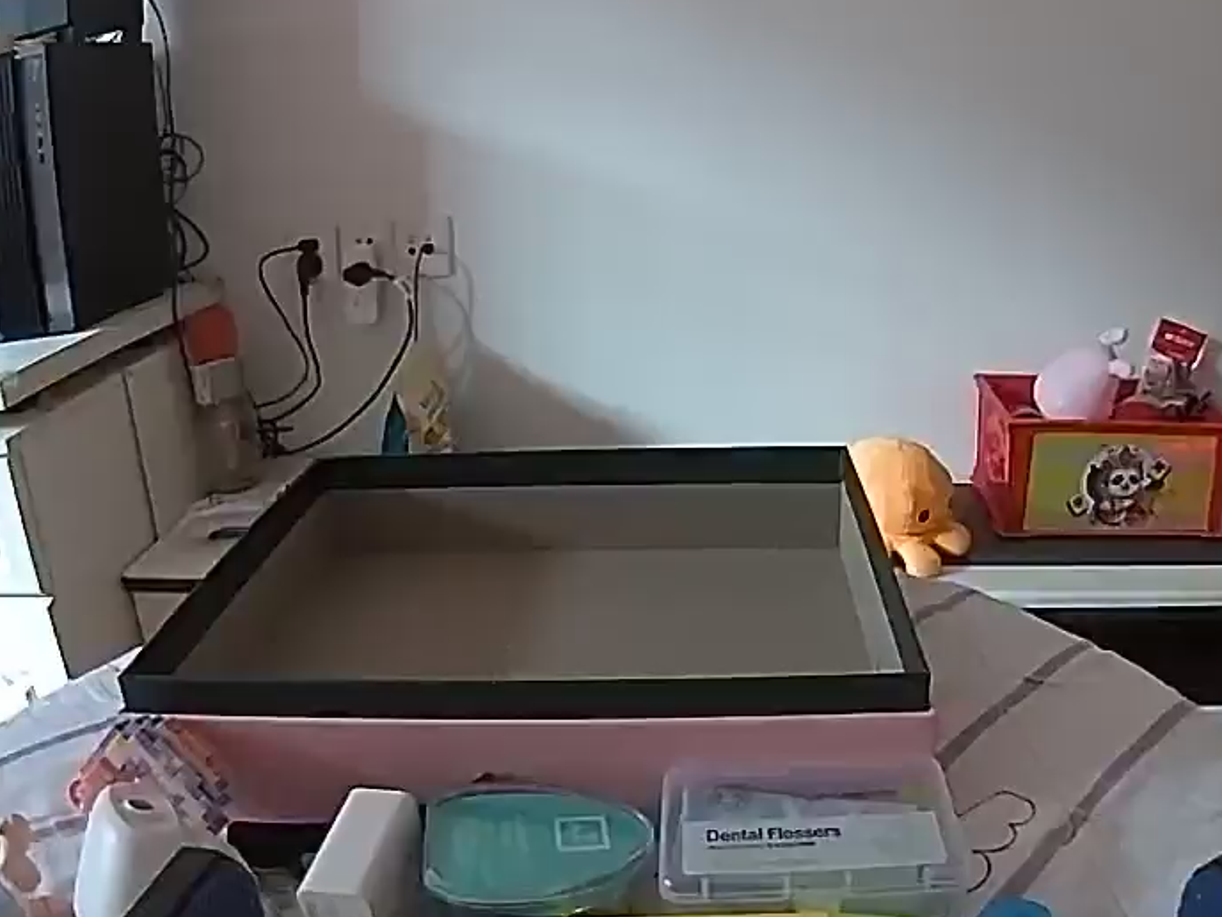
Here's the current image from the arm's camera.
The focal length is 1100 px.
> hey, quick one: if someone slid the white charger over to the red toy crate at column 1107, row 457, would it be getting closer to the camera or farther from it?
farther
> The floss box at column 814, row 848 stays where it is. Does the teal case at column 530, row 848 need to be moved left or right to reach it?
right
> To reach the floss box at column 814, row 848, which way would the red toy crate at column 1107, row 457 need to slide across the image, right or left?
left
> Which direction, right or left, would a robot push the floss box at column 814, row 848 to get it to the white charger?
left
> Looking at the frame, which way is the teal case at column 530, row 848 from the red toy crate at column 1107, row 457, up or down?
down
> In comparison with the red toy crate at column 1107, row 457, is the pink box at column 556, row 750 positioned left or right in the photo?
left
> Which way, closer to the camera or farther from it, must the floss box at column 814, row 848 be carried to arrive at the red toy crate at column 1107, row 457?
farther
